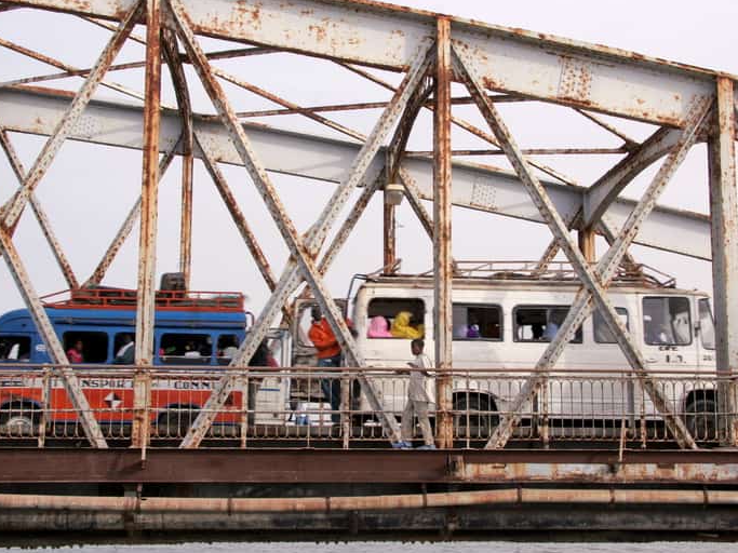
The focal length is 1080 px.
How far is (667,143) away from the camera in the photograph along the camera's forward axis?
17.6 metres

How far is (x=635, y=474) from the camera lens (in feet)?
42.2

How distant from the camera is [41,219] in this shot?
68.9 ft

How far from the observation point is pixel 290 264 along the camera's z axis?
1384 centimetres

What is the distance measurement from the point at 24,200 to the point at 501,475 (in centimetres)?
692

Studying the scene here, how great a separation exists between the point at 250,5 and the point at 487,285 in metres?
6.88

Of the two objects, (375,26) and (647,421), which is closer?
(375,26)

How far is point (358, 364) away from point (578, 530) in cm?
337

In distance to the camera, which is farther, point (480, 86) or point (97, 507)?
point (480, 86)

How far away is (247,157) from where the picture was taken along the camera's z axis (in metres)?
13.9

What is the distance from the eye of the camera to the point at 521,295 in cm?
1904

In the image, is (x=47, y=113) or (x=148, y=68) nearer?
(x=148, y=68)

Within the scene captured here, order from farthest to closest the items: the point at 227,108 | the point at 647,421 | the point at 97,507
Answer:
the point at 647,421 → the point at 227,108 → the point at 97,507

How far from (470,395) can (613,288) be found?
332 cm

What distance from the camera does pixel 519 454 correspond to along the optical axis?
41.8 ft

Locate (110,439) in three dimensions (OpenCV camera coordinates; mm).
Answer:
(-3286, 2069, 13758)

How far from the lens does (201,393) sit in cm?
1858

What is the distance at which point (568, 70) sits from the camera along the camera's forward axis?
50.8ft

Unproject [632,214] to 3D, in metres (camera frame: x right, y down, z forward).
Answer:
(3.61, -0.85, 14.65)

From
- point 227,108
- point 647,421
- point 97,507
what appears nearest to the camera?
point 97,507

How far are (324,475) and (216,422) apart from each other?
478 cm

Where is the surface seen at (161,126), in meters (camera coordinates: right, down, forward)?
(-4.08, -2.94, 21.20)

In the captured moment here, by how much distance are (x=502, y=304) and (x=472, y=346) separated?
92 centimetres
